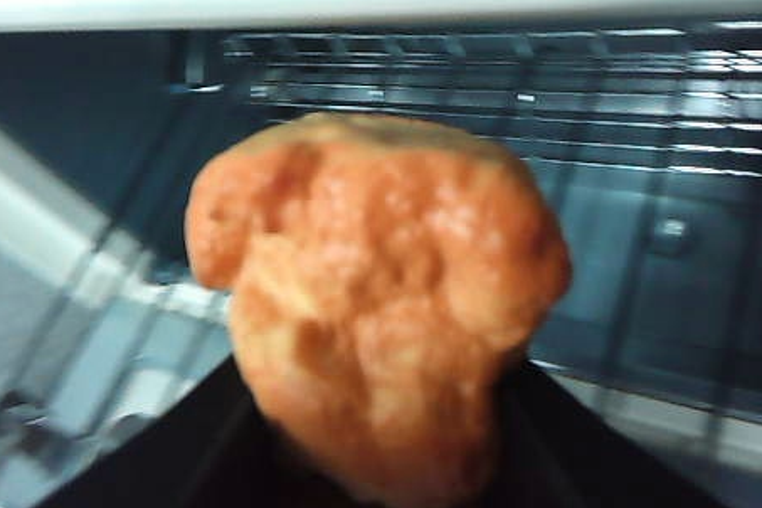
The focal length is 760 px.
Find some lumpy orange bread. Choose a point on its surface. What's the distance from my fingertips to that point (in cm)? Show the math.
Where the fingertips would meet: pixel (378, 339), depth ≈ 12.3 cm
Lumpy orange bread: pixel (389, 253), depth ≈ 8.5 cm
Forward = object depth - fingertip depth = 8.5 - 12.3 = -3.8 cm
Right of the fingertips ≈ 0.1 cm
Down from the fingertips ≈ -1.9 cm
Distance = √(forward² + right² + down²) = √((-3.8)² + 0.1² + (-1.9)²) = 4.2 cm
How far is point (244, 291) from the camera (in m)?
0.090
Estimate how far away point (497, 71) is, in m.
0.301
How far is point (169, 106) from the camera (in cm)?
31.3
